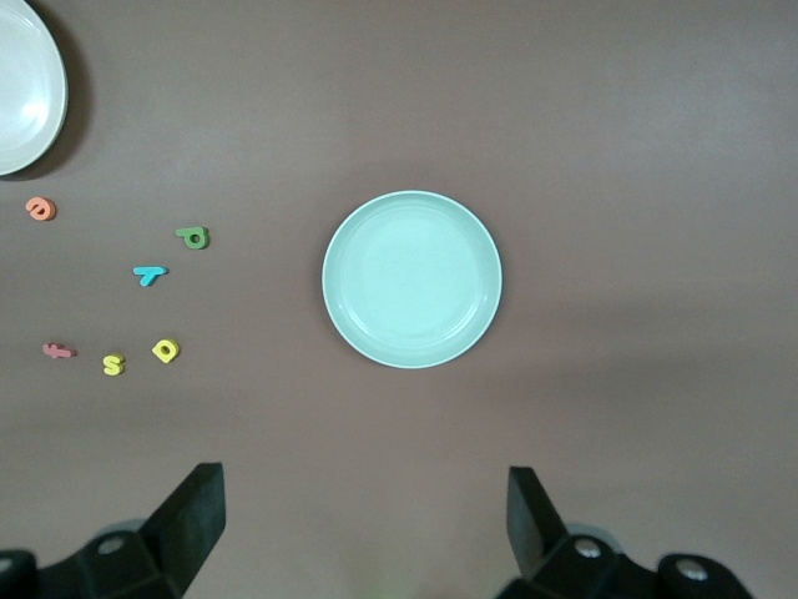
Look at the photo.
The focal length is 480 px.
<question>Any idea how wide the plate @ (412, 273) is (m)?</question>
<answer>approx. 0.197 meters</answer>
